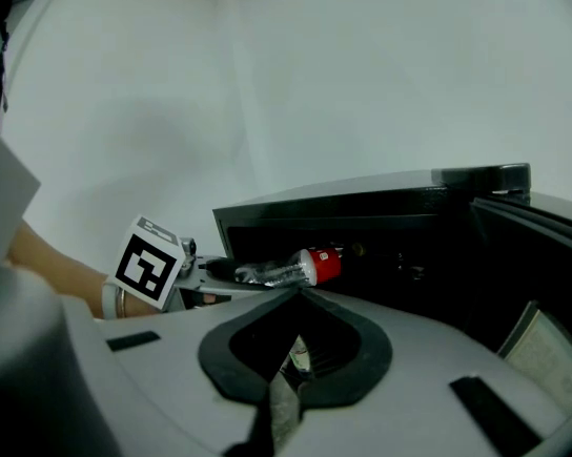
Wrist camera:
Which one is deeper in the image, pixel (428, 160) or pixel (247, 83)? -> Pixel (247, 83).
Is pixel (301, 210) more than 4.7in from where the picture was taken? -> Yes.
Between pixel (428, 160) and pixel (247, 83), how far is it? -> 28.3in.
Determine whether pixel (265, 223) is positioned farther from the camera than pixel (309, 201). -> Yes.
